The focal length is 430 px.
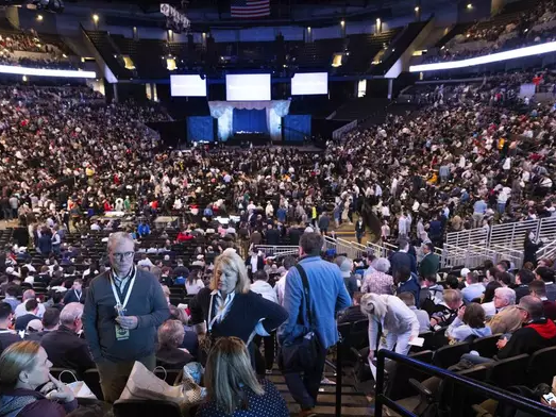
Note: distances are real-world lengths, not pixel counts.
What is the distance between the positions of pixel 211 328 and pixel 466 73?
113 feet

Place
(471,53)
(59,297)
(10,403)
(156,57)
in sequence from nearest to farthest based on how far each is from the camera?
(10,403), (59,297), (471,53), (156,57)

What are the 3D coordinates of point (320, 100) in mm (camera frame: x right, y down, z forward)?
(3799, -9688, 39098)

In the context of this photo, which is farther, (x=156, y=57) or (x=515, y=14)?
(x=156, y=57)

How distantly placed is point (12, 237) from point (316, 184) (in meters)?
13.1

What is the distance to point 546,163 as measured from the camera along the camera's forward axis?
1488 cm

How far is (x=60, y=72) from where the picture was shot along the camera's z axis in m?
34.0

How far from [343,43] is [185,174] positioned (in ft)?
76.4

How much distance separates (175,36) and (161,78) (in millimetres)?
6481

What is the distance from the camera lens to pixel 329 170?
23.0 meters

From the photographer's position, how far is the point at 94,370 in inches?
139

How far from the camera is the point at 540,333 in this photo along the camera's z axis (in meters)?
3.68

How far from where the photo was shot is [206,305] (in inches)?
126

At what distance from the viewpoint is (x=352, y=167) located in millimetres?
23754

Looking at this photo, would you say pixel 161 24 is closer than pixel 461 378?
No

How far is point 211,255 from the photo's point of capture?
11016 millimetres

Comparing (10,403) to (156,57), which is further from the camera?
(156,57)

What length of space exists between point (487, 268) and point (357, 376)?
454 centimetres

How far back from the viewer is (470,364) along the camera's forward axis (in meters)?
3.41

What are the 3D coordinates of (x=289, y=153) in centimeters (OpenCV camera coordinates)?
(75, -359, 2844)

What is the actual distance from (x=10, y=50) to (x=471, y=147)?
108 ft

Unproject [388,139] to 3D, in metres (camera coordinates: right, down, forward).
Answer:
(6.42, -4.00, 25.51)

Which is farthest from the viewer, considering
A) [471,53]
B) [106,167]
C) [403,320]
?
[471,53]
